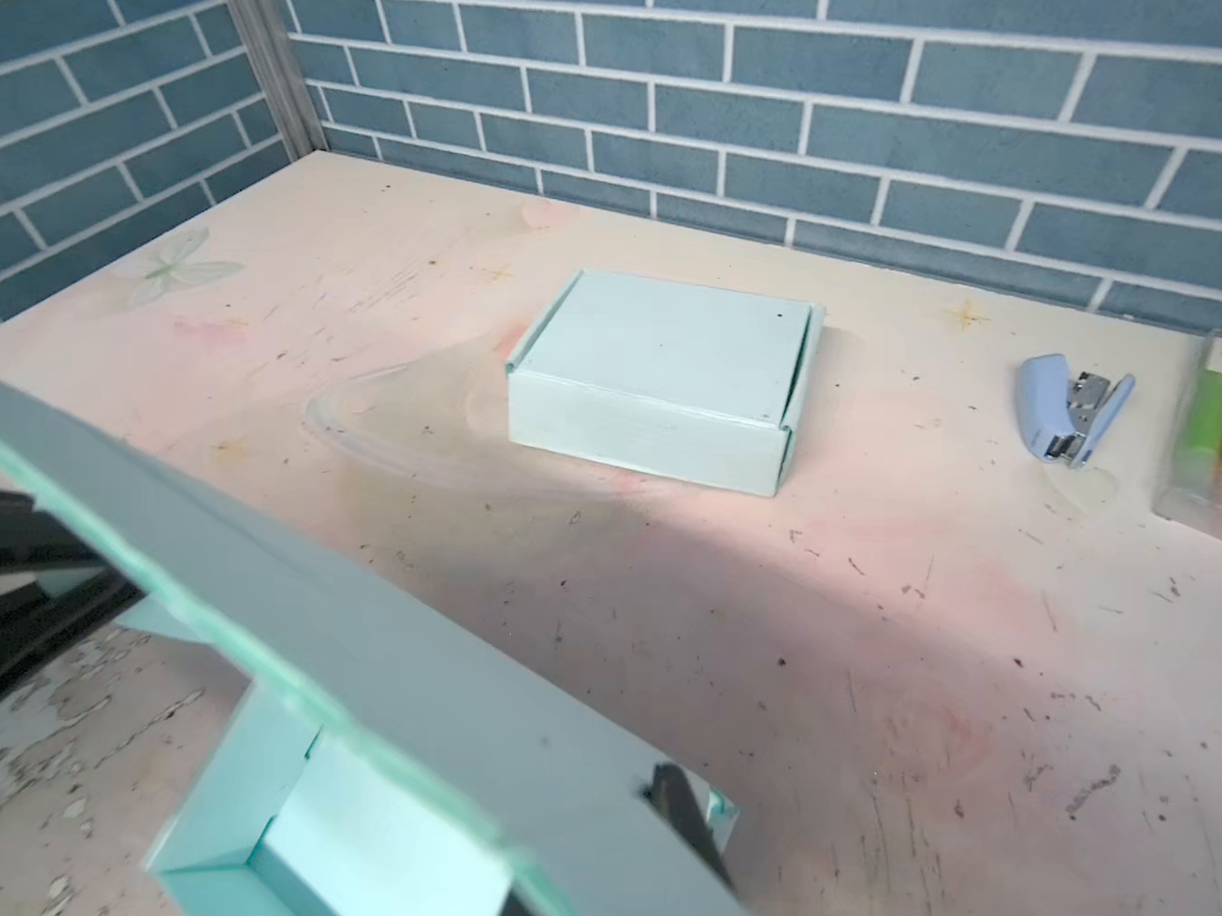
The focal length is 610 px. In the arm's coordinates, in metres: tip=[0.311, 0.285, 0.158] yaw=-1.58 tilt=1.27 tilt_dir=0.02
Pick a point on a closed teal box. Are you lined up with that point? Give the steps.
Closed teal box: at (665, 378)
Going straight down, the gripper lands: below the image
Gap right in the image ≈ 0.024 m
Gap up in the image ≈ 0.220 m
Image right, in the arm's axes = (cos(yaw), sin(yaw)) = (cos(-1.58), sin(-1.58)) = (-0.009, -1.000)
Image up, in the arm's axes = (-sin(yaw), cos(yaw)) = (1.000, -0.009)
Move = gap right · image right + gap up · image up = 0.024 · (-0.009, -1.000) + 0.220 · (1.000, -0.009) = (0.220, -0.026) m
Target = tip + move = (0.311, 0.285) + (0.220, -0.026) = (0.531, 0.259) m
Distance to move = √(0.220² + (-0.026)²) = 0.222 m
Lined up (within 0.02 m)? 0.222 ≥ 0.02, so no
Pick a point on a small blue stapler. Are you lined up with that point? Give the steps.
Small blue stapler: at (1071, 416)
Going straight down, the gripper lands: below the image
Gap right in the image ≈ 0.231 m
Gap up in the image ≈ 0.203 m
Image right, in the arm's axes = (cos(yaw), sin(yaw)) = (cos(-1.58), sin(-1.58)) = (-0.009, -1.000)
Image up, in the arm's axes = (-sin(yaw), cos(yaw)) = (1.000, -0.009)
Move = gap right · image right + gap up · image up = 0.231 · (-0.009, -1.000) + 0.203 · (1.000, -0.009) = (0.201, -0.233) m
Target = tip + move = (0.311, 0.285) + (0.201, -0.233) = (0.512, 0.052) m
Distance to move = √(0.201² + (-0.233)²) = 0.308 m
Lined up (within 0.02 m)? 0.308 ≥ 0.02, so no
